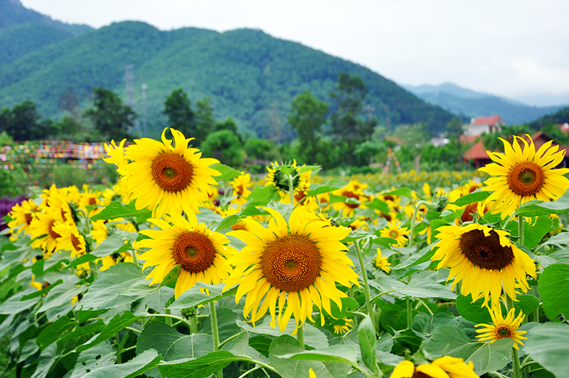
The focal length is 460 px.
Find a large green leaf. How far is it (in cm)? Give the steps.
Pixel: (309, 332)
Edge pixels: (237, 323), (327, 339)
Span in pixels = √((327 - 237)² + (339 - 323)²) = 91 px
Actual span ≈ 15.3 cm
Distance from the camera = focal length × actual span / span in pixels = 460 × 15.3 / 91 = 77.3 cm
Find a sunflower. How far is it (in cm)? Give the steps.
Pixel: (291, 267)
Edge pixels: (225, 287), (345, 248)
Span in pixels = √((345 - 225)² + (287 - 248)²) = 126 px
Actual span ≈ 20.6 cm
Distance from the camera = focal length × actual span / span in pixels = 460 × 20.6 / 126 = 75.2 cm
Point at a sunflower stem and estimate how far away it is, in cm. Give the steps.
Pixel: (365, 283)
Edge pixels: (356, 240), (375, 331)
Span in pixels = √((375 - 356)² + (331 - 240)²) = 93 px
Actual span ≈ 15.7 cm
Distance from the camera = focal length × actual span / span in pixels = 460 × 15.7 / 93 = 77.7 cm
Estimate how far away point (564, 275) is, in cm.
74.8
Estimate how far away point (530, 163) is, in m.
0.785
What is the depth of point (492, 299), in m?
0.765
